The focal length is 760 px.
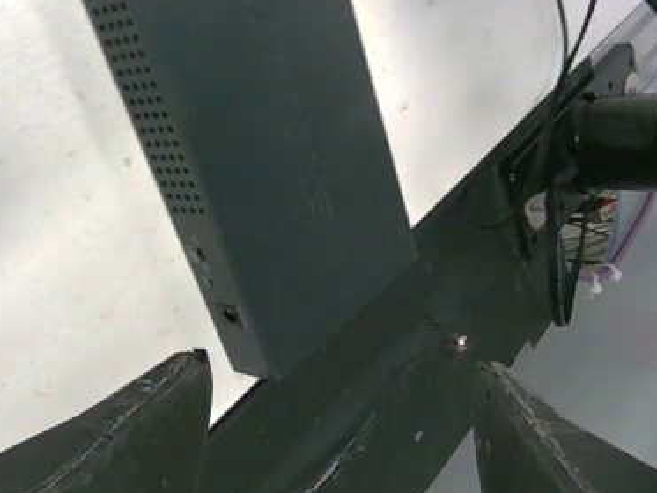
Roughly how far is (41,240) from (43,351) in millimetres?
36

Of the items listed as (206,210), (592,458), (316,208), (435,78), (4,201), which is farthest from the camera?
(435,78)

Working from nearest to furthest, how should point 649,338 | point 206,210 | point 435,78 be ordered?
1. point 206,210
2. point 435,78
3. point 649,338

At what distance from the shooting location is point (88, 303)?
259mm

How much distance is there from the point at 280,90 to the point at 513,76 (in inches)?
8.51

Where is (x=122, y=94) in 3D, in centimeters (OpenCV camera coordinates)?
(-6.9, -5.1, 26.1)

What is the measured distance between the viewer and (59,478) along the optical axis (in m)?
0.09

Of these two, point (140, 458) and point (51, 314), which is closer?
point (140, 458)

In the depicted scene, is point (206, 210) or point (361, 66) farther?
point (361, 66)

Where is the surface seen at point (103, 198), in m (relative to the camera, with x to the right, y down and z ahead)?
(-0.075, -0.016, 0.261)

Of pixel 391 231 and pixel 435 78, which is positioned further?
pixel 435 78

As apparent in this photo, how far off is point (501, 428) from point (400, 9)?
292 mm

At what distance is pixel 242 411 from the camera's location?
1.029 feet

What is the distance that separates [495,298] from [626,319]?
0.22m

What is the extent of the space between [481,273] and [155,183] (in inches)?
8.88

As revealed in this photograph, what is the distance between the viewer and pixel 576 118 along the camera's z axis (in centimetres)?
48.6

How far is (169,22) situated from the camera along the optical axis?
24.6cm

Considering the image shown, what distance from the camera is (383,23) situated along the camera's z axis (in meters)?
0.36

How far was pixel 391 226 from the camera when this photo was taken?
335 millimetres

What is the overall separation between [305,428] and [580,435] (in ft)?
0.82

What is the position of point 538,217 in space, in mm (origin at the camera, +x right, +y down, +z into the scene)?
(131, -18, 472)

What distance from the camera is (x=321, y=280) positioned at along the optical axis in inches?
12.03

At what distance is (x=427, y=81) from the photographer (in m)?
0.39
